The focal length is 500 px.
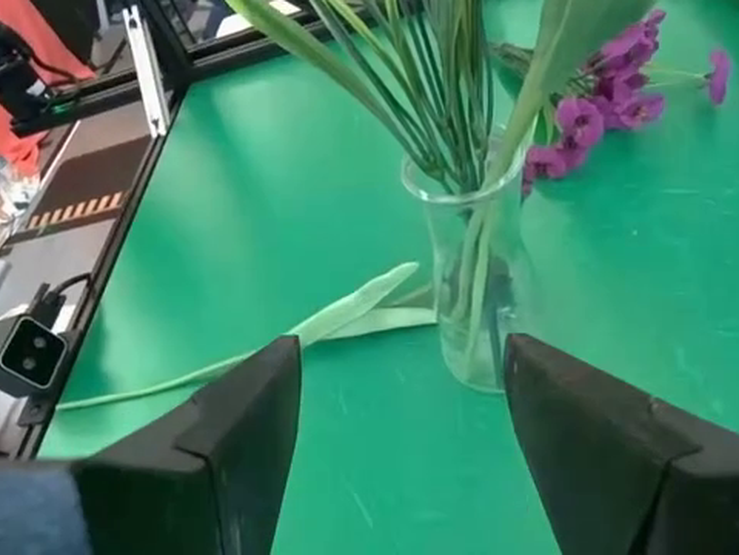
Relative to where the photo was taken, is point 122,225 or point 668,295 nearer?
point 668,295

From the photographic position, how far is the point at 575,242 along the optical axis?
320 millimetres

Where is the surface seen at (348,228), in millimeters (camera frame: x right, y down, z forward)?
(-17, -38, 386)

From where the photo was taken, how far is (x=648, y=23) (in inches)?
13.51

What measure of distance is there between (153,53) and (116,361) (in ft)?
1.303

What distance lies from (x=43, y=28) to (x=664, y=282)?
3.589 meters

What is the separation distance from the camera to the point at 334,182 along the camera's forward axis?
425 millimetres

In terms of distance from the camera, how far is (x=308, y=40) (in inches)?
6.32

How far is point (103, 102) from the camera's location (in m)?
0.660

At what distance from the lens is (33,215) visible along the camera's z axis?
7.262 feet

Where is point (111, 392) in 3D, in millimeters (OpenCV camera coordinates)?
(-186, 83, 352)

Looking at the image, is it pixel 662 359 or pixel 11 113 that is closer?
pixel 662 359

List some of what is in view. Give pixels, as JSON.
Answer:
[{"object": "clear glass vase", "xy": [476, 301]}]

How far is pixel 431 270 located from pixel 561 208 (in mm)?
96

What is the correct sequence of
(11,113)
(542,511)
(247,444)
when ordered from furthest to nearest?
(11,113), (542,511), (247,444)

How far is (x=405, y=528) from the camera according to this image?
0.804 ft

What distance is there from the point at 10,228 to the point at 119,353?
2.374 metres

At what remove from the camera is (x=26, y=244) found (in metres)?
2.056
